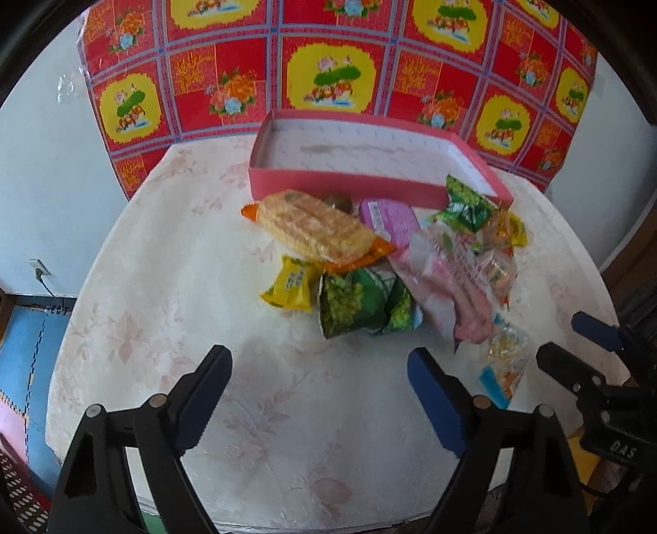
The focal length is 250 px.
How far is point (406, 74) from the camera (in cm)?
23.5
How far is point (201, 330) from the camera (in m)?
0.138
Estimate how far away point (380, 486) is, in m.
0.094
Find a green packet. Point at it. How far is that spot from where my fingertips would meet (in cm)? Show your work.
Where the fingertips would meet: pixel (317, 345), depth ≈ 13.1 cm
Green packet: pixel (370, 299), depth ≈ 12.1 cm
Ahead = object depth - fingertip depth = 12.1 - 13.1 = -1.0 cm
Right of the fingertips ≈ 2.6 cm
Down from the fingertips ≈ -2.5 cm
Total distance = √(ahead² + right² + down²) = √((-1.0)² + 2.6² + (-2.5)²) = 3.7 cm
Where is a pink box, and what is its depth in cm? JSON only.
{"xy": [313, 153], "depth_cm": 26.3}
